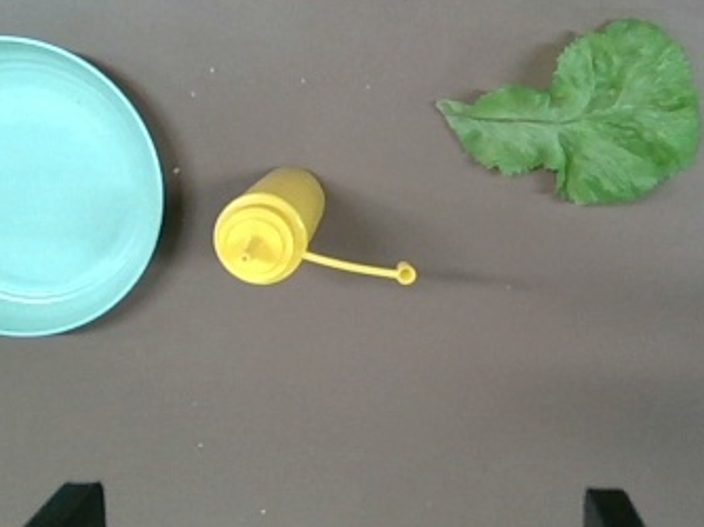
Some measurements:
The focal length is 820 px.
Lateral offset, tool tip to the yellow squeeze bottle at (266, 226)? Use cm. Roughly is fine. It comes to 6 centimeters left.
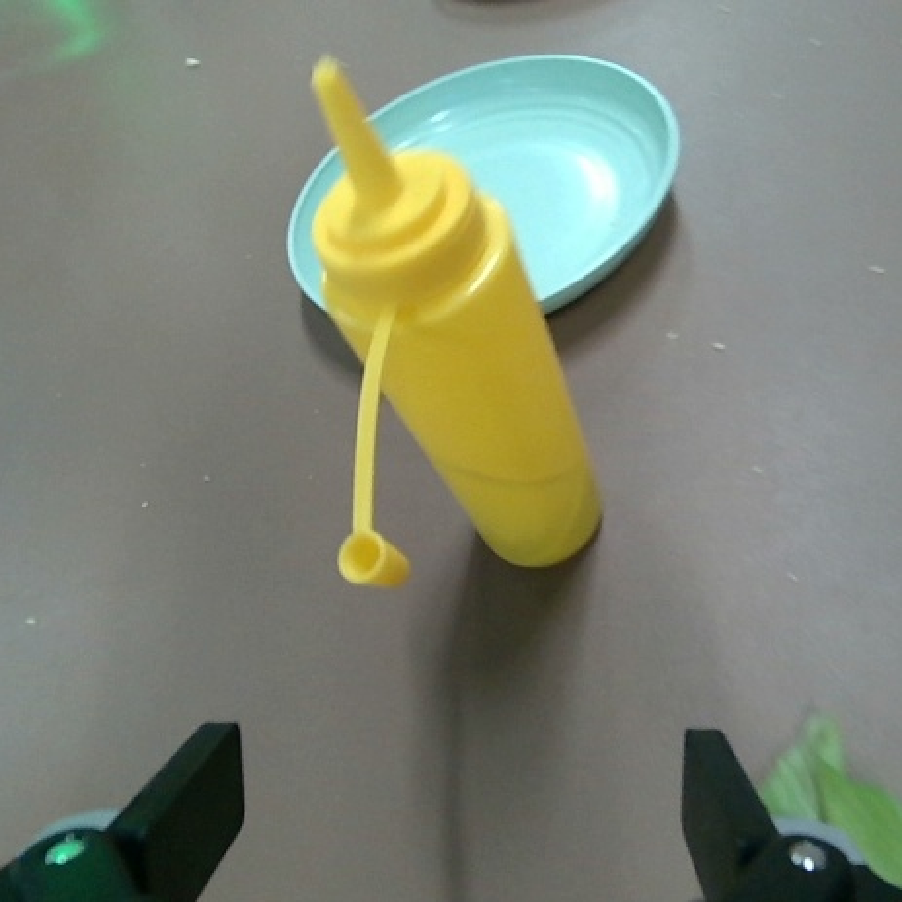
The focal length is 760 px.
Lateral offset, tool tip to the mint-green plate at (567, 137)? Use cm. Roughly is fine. It comes to 4 centimeters right.
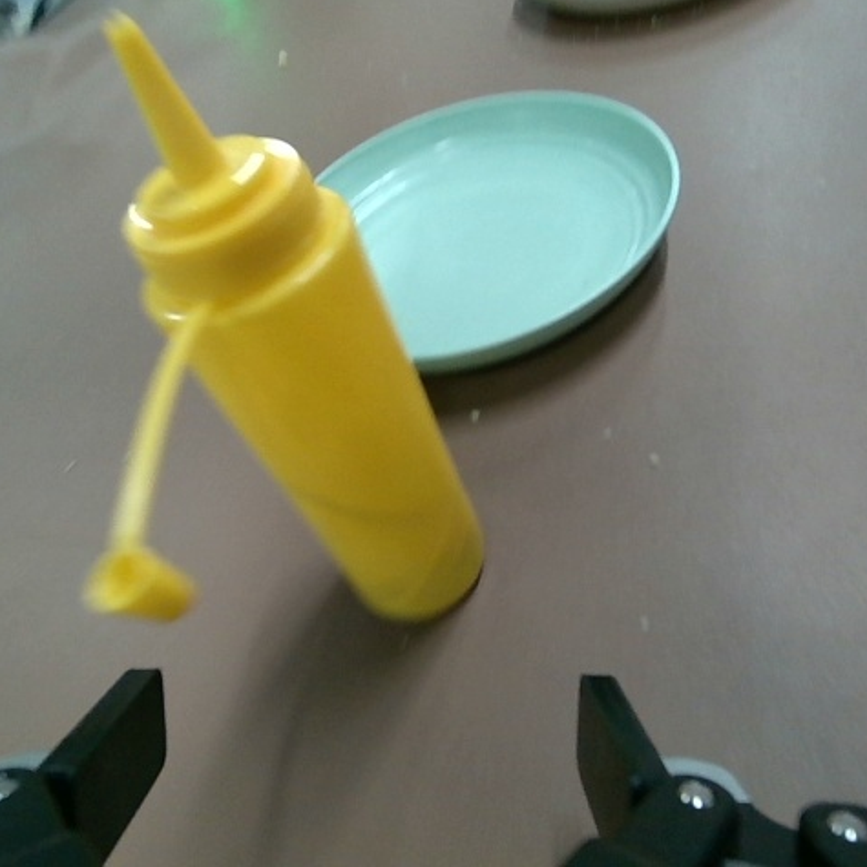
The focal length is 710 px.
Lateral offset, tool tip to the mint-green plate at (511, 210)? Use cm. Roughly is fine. It comes to 6 centimeters right.
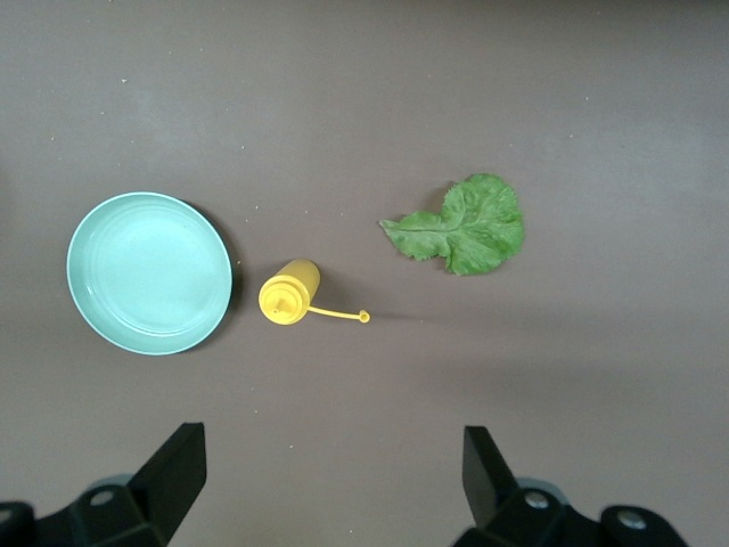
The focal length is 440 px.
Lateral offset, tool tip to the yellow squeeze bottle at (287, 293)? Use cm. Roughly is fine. It comes to 6 centimeters left.
